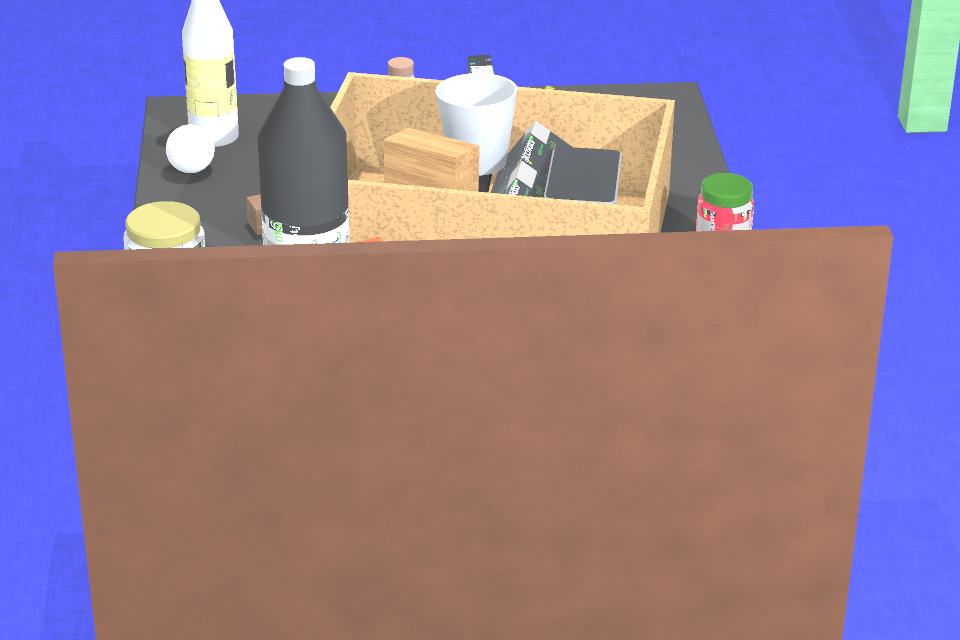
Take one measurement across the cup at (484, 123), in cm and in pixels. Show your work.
Actual size ~ 7.9 cm
Endpoints: (441, 117), (511, 128)
Apparent size = sqrt((511 - 441)**2 + (128 - 117)**2) = 71 px
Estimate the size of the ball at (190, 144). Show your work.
Actual size ~ 5.5 cm
Endpoints: (190, 125), (190, 172)
Apparent size = 172 - 125 = 47 px
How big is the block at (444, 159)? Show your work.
Actual size ~ 10.7 cm
Endpoints: (384, 154), (478, 163)
Apparent size = sqrt((478 - 384)**2 + (163 - 154)**2) = 94 px
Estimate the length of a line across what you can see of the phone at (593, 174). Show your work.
Actual size ~ 7.6 cm
Endpoints: (549, 171), (618, 177)
Apparent size = sqrt((618 - 549)**2 + (177 - 171)**2) = 69 px
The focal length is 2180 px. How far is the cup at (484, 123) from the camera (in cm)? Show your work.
Distance from the camera = focal length * actual size / apparent size = 2180 * 7.9 / 71 = 242.6 cm
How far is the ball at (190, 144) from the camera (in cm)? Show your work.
Distance from the camera = focal length * actual size / apparent size = 2180 * 5.5 / 47 = 255.1 cm
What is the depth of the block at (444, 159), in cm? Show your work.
Distance from the camera = focal length * actual size / apparent size = 2180 * 10.7 / 94 = 248.1 cm
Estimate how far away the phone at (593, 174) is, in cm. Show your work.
Distance from the camera = focal length * actual size / apparent size = 2180 * 7.6 / 69 = 240.1 cm
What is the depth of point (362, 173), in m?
2.567
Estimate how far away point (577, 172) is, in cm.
238.1
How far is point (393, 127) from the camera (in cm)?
254.9
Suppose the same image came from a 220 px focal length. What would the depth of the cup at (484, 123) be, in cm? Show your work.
Distance from the camera = focal length * actual size / apparent size = 220 * 7.9 / 71 = 24.5 cm
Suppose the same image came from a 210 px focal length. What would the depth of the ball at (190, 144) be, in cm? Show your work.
Distance from the camera = focal length * actual size / apparent size = 210 * 5.5 / 47 = 24.6 cm
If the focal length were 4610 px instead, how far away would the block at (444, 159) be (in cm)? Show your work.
Distance from the camera = focal length * actual size / apparent size = 4610 * 10.7 / 94 = 524.8 cm
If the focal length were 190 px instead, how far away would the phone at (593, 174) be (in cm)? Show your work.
Distance from the camera = focal length * actual size / apparent size = 190 * 7.6 / 69 = 20.9 cm
